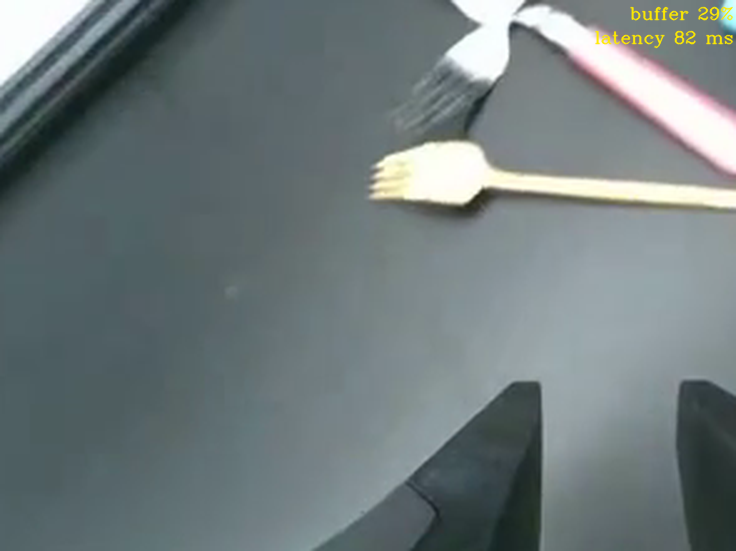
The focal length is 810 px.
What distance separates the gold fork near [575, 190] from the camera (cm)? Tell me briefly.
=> I'd estimate 34.2 centimeters.
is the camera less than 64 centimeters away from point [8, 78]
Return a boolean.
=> True
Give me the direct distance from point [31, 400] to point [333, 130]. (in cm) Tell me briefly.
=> Best guess: 17.8 centimeters.
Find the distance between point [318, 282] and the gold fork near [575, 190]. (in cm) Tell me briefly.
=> Just about 11.9 centimeters.
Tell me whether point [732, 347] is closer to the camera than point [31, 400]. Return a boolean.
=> True
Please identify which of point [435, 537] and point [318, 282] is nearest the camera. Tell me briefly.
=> I'd say point [435, 537].
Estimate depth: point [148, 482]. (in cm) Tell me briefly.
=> Approximately 36.5 centimeters.
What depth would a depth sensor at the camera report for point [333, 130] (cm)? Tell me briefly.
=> About 38.2 centimeters.
